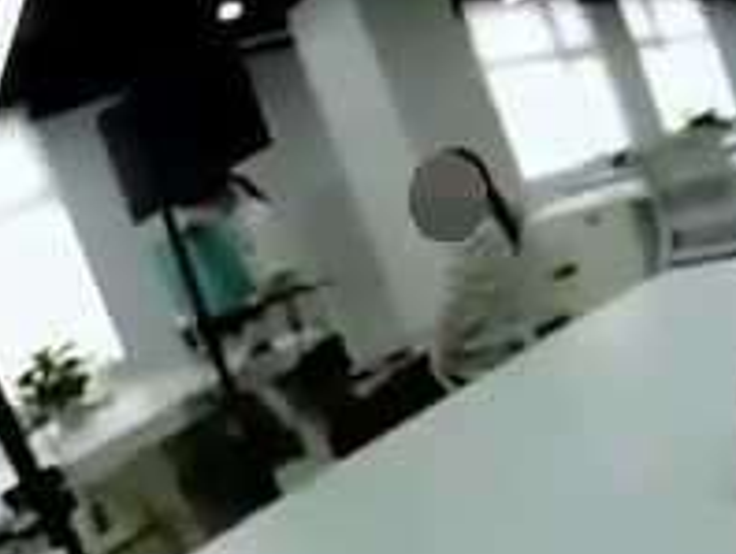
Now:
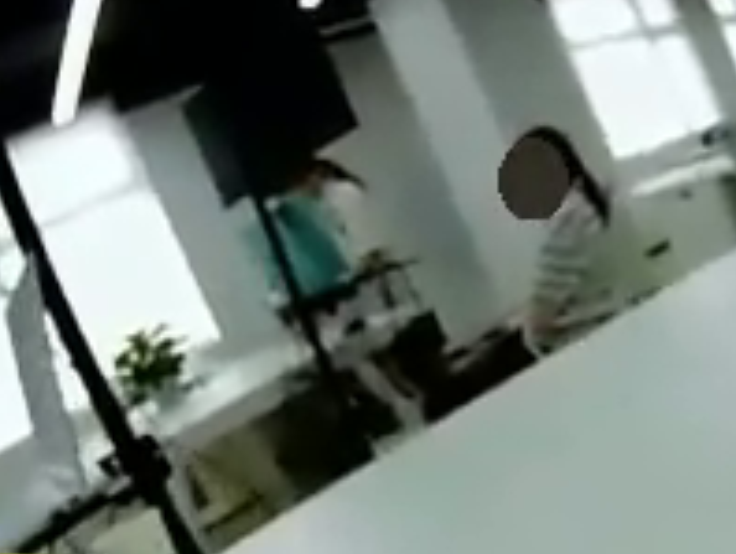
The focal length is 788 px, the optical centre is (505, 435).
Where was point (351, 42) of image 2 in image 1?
[268, 56]
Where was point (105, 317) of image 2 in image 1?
[10, 333]
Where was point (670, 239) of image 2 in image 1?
[577, 262]
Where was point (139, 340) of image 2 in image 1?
[44, 358]
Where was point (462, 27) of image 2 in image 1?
[380, 44]
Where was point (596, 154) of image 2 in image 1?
[507, 175]
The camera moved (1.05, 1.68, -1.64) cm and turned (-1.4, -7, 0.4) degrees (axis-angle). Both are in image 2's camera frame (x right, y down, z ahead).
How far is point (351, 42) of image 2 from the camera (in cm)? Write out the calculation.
In image 1: (268, 56)
Lens distortion: too large to triangulate
Depth by eye ≈ 465.3 cm
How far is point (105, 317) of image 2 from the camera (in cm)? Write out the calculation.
In image 1: (10, 333)
Lens distortion: too large to triangulate
Depth by eye ≈ 403.7 cm
